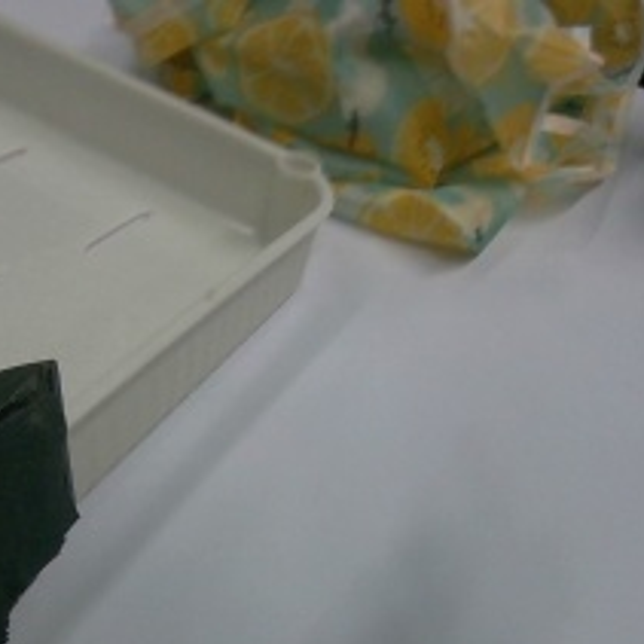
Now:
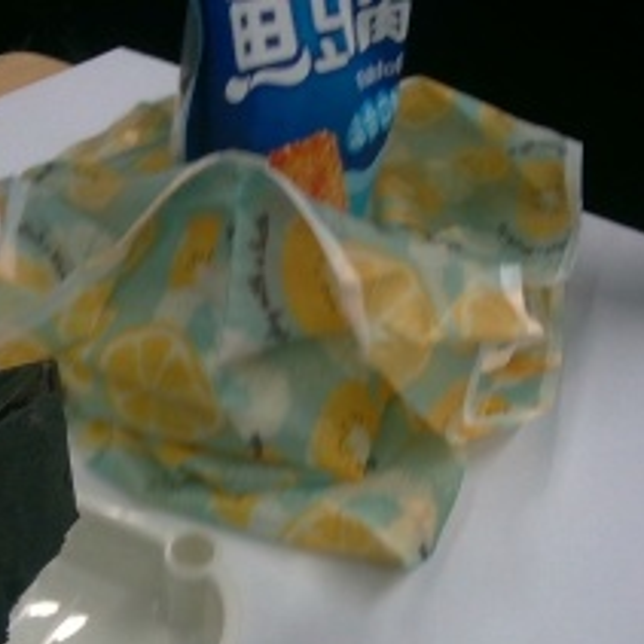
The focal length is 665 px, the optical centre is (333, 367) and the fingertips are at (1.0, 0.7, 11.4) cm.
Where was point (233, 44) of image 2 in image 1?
out of view
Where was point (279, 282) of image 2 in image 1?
out of view
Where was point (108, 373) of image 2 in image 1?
[242, 56]
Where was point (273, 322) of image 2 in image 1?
[384, 6]
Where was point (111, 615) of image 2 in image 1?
[218, 234]
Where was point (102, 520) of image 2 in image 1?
[225, 135]
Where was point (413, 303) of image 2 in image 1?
[500, 7]
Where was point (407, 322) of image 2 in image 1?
[493, 17]
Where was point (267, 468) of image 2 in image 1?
[357, 159]
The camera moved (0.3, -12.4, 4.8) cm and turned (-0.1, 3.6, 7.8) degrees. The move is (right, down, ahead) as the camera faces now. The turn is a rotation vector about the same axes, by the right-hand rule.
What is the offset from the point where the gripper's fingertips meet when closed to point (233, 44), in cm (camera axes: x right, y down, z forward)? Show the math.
In image 1: out of view, so can't triangulate
Estimated depth ≈ 20.3 cm
Right of the camera = (x - centre x) · depth / focal length = (233 - 333) · 20.3 / 665 = -3.1 cm
Down from the camera = (y - centre y) · depth / focal length = (44 - 367) · 20.3 / 665 = -9.9 cm
From the fingertips = (right, down, depth) - fingertips = (-3.1, -9.9, 20.3) - (1.0, 0.7, 11.4) = (-4.1, -10.6, 8.9) cm
Between the fingers? no
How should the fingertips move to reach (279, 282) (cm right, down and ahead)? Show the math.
In image 1: out of view, so can't triangulate
Estimated depth ≈ 19.9 cm
Right of the camera = (x - centre x) · depth / focal length = (279 - 333) · 19.9 / 665 = -1.6 cm
Down from the camera = (y - centre y) · depth / focal length = (282 - 367) · 19.9 / 665 = -2.5 cm
From the fingertips = (right, down, depth) - fingertips = (-1.6, -2.5, 19.9) - (1.0, 0.7, 11.4) = (-2.6, -3.2, 8.5) cm
Between the fingers? no
